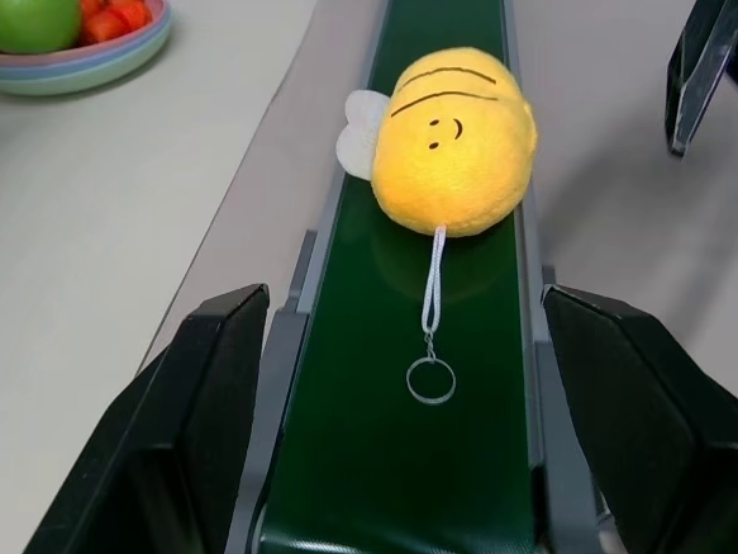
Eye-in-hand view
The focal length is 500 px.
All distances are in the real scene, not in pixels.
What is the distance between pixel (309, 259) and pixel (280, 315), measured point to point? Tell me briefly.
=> Roughly 31 mm.
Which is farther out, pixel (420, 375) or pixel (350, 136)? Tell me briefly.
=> Pixel (350, 136) is further away.
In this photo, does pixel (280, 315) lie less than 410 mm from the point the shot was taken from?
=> yes
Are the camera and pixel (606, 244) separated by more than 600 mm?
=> no
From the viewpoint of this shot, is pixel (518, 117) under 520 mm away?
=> yes
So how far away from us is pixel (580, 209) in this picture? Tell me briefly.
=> Looks like 302 mm.
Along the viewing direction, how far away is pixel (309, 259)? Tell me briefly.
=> Approximately 208 mm.
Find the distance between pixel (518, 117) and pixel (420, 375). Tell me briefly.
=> It's about 115 mm.
